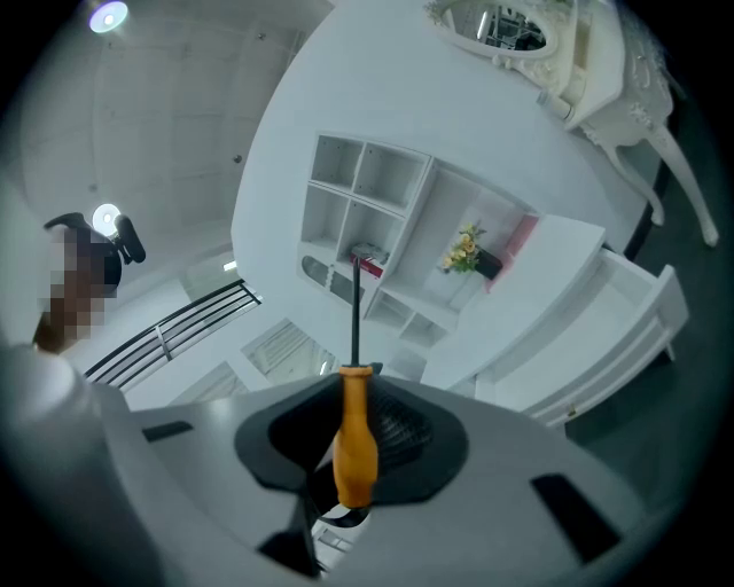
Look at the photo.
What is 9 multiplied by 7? Sixty-three
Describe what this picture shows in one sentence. A fisheye view from a gripper shows a tool with an orange handle in front of a white room with shelves, an open drawer and ornate furniture, with a person at the left.
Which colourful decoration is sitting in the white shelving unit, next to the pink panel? A bunch of yellow flowers
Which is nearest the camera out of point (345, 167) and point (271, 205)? point (345, 167)
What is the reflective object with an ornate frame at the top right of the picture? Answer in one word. Mirror
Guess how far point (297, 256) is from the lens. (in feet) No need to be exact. 4
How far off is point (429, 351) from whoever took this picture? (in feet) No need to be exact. 4
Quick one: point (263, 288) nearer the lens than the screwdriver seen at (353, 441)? no
